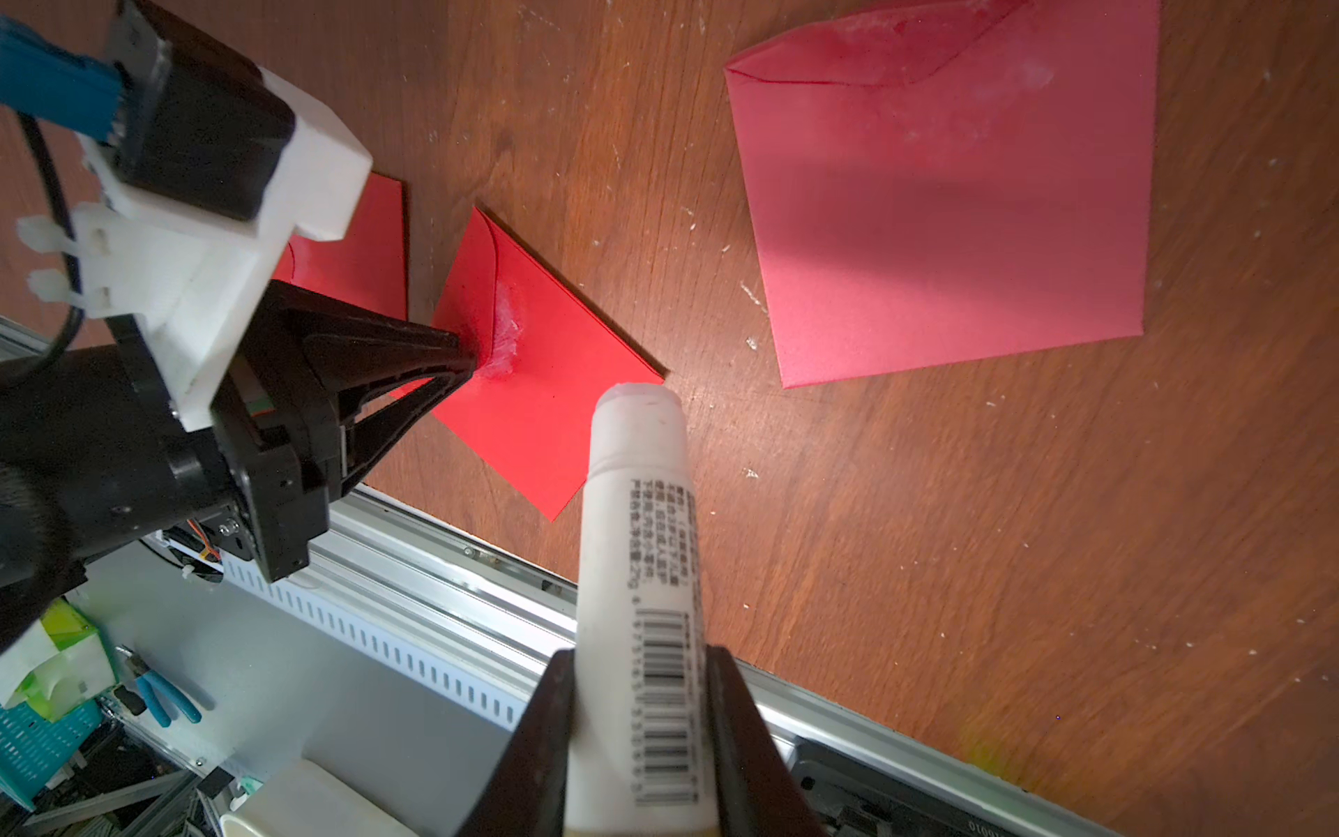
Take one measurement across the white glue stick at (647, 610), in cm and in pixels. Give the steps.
True size: about 2.2 cm
Edges: (577, 610), (700, 610)
Size in pixels = 700 - 577 = 123 px
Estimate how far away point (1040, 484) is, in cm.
16.8
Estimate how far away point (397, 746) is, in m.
0.402
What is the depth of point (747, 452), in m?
0.202
